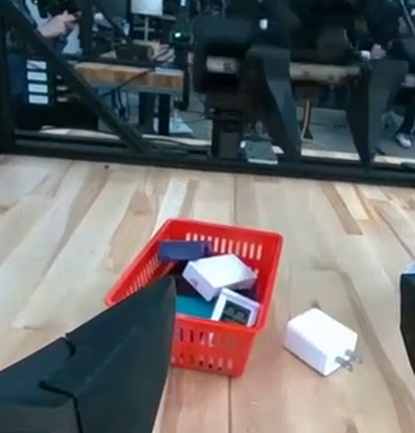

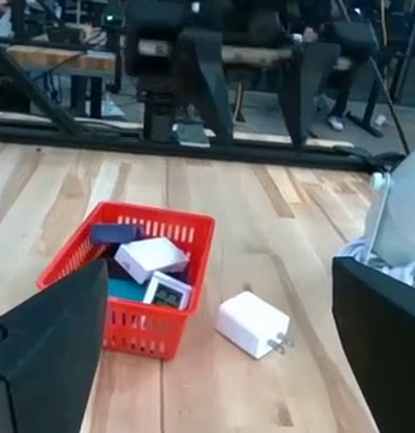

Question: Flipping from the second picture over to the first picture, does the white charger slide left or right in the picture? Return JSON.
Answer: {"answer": "right"}

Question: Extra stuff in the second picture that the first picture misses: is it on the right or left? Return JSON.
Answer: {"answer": "right"}

